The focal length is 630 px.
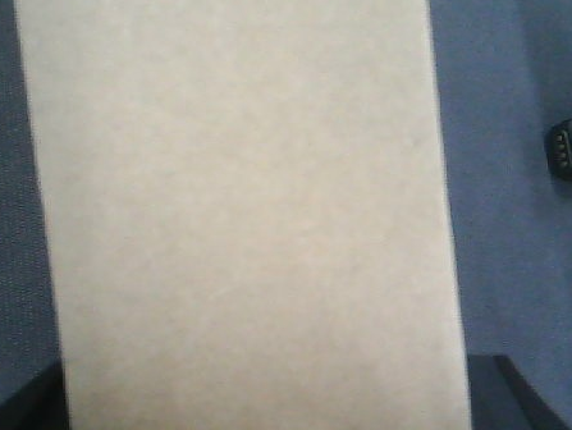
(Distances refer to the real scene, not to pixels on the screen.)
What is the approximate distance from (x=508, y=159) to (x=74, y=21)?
32.9cm

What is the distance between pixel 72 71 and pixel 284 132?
27mm

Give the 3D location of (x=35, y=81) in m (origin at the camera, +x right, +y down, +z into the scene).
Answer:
(-0.031, -0.017, 0.079)

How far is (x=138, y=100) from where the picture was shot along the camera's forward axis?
0.077 metres

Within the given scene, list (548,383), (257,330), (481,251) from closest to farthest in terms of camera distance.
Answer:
1. (257,330)
2. (481,251)
3. (548,383)

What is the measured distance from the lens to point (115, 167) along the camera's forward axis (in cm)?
7.8

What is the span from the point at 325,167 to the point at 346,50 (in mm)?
15

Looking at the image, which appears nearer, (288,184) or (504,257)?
(288,184)

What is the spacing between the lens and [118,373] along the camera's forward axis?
0.252ft

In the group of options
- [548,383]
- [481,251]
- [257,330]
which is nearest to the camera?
[257,330]

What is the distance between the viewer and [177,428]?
0.077 m

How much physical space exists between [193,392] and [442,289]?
3.3 centimetres

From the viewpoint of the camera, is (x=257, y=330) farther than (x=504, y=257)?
No

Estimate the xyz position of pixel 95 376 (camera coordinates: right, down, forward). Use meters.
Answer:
(-0.023, 0.020, 0.077)

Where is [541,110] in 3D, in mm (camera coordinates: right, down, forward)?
(155, -63, 390)

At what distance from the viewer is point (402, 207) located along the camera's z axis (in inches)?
3.14

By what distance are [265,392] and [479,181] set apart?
306 millimetres

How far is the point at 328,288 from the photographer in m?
0.078

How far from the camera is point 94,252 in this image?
0.078 meters

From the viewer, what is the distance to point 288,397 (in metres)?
0.076

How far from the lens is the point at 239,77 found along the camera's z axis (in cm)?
7.7

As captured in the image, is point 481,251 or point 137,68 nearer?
point 137,68

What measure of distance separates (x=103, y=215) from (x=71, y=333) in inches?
0.60
